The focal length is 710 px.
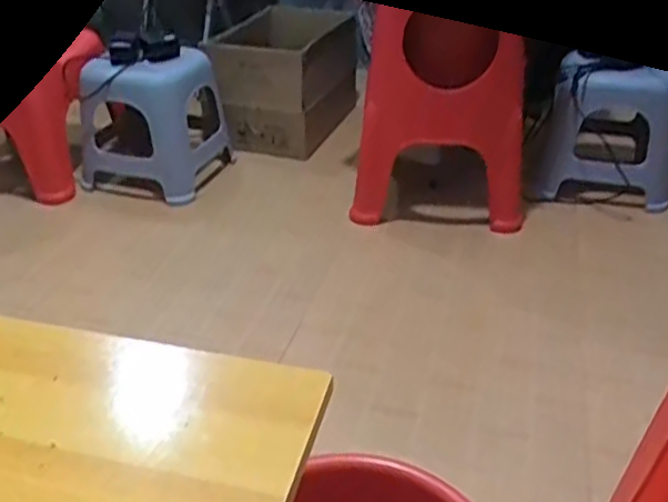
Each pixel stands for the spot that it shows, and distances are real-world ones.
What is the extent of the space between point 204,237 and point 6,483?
1247 millimetres

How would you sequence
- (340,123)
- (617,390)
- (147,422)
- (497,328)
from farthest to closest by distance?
(340,123) > (497,328) > (617,390) > (147,422)

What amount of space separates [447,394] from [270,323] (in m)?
0.340

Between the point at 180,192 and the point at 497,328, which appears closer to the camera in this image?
the point at 497,328

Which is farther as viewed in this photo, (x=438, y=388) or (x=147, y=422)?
(x=438, y=388)

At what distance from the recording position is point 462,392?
1.190 metres

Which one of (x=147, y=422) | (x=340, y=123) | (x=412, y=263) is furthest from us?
(x=340, y=123)

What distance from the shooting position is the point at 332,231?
159.6cm

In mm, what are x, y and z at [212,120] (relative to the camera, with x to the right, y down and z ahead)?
(-313, -336, 1820)

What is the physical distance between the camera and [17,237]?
154.4cm

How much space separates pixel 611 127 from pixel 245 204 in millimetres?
881

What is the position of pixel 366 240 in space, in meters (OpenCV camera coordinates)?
(0.072, -0.023, 1.562)

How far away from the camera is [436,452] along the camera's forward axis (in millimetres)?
1059

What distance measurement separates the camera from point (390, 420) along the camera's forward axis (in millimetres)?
1113

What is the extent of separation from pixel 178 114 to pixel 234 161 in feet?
0.923

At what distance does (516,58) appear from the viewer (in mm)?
1459

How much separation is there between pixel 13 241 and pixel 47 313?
0.857 feet

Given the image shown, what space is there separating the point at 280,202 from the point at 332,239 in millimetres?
278

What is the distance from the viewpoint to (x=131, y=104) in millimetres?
1598

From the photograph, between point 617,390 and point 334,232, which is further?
point 334,232

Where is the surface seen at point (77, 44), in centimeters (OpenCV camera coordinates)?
(-59.6, -47.8, 163.8)

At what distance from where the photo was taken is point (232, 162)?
1.864 metres

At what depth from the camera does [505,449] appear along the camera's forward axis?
1050 millimetres
